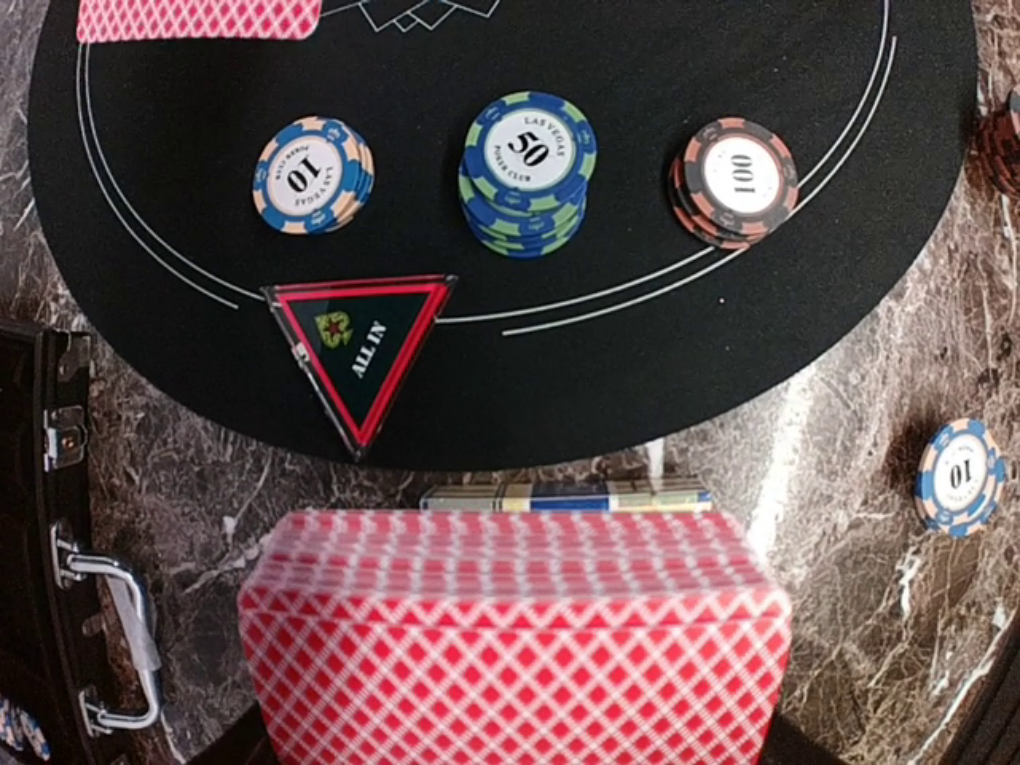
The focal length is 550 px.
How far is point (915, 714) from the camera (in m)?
0.168
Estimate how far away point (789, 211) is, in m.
0.152
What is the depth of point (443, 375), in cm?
18.0
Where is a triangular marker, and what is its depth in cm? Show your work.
Location: (356, 333)
Edge pixels: (359, 280), (370, 445)
Size in pixels = sqrt((370 - 359)^2 + (445 - 280)^2) = 165 px
Actual size: about 5.6 cm
Distance from the camera = focal length * actual size / size in pixels = 550 * 5.6 / 165 = 18.7 cm
